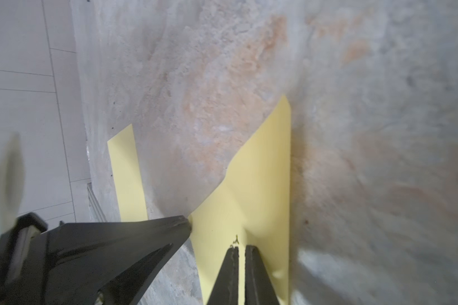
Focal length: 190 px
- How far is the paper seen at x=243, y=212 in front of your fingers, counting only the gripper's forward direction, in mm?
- 20 millimetres
